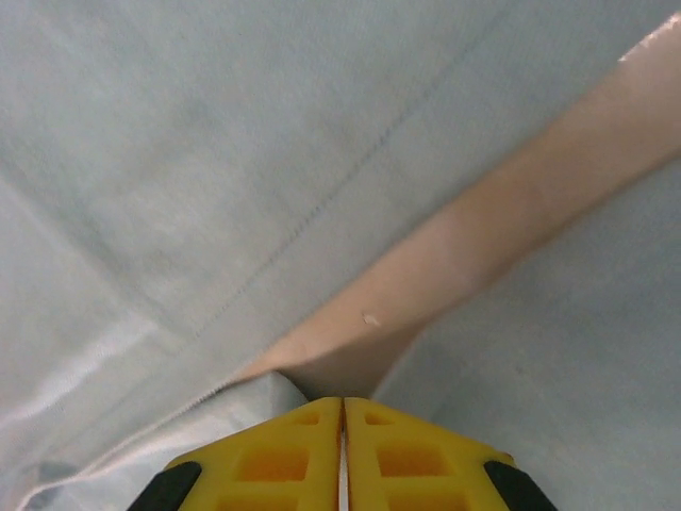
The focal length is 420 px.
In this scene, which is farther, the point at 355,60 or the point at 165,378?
the point at 165,378

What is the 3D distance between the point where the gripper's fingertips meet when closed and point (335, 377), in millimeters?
58

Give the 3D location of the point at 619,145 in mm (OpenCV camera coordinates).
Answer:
(63, -26, 94)

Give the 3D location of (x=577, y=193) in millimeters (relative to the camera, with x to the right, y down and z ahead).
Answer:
(57, -16, 100)

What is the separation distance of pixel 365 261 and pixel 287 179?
3.5 centimetres

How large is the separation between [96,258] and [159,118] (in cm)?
7.5

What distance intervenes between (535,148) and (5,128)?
0.664ft

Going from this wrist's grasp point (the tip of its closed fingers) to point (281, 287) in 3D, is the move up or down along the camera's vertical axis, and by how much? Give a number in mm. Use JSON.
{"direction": "up", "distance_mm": 26}

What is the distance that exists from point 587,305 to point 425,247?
45 millimetres

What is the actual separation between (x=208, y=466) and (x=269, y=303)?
89 mm

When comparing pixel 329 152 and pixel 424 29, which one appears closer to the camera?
pixel 424 29

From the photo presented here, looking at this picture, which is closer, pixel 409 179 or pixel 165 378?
pixel 409 179

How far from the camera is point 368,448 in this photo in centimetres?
6.8

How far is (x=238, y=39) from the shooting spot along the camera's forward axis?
120 mm

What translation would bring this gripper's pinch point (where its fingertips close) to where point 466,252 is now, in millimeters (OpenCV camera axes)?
(34, -37, 23)

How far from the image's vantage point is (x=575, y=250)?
0.345 ft

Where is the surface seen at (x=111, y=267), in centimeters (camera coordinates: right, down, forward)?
(-9.8, 0.3, 17.8)

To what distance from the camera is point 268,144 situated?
5.04 inches

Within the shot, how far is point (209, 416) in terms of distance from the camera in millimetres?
188

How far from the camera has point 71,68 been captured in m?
0.148

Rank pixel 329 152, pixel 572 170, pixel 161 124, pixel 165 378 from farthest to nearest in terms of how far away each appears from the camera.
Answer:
pixel 165 378
pixel 161 124
pixel 329 152
pixel 572 170

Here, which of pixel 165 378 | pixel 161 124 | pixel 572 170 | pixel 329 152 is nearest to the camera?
pixel 572 170

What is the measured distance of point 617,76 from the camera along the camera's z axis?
0.294 ft

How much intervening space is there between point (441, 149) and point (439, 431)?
0.070 metres

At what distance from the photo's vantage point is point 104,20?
0.136 metres

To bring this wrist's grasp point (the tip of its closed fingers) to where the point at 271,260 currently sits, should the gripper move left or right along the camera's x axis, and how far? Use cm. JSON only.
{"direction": "left", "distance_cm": 2.4}

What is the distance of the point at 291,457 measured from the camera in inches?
2.82
